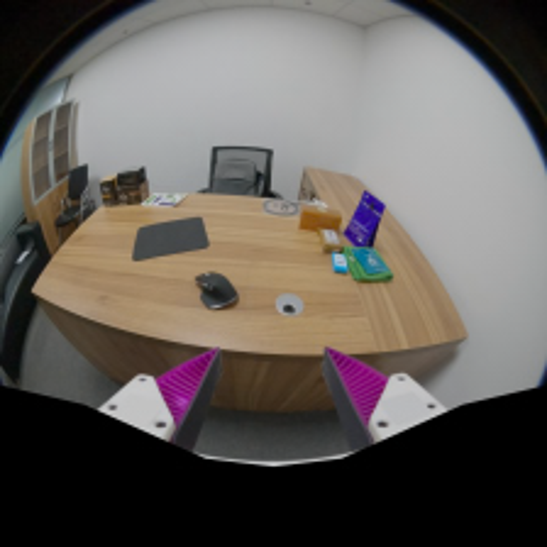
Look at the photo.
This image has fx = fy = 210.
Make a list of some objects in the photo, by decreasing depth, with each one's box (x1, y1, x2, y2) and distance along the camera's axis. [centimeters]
1. black office chair: [200, 147, 281, 198]; 123.3 cm
2. paper booklet: [142, 193, 188, 208]; 87.1 cm
3. small brown box: [117, 181, 149, 205]; 77.7 cm
4. small brown box: [298, 205, 342, 230]; 75.3 cm
5. purple package: [344, 190, 386, 247]; 72.1 cm
6. small brown box: [100, 176, 117, 208]; 71.9 cm
7. small brown box: [317, 230, 344, 254]; 70.0 cm
8. black mouse pad: [132, 217, 210, 261]; 66.2 cm
9. small blue box: [332, 254, 349, 274]; 63.4 cm
10. green packet: [344, 247, 393, 283]; 61.5 cm
11. black computer mouse: [195, 271, 239, 310]; 48.7 cm

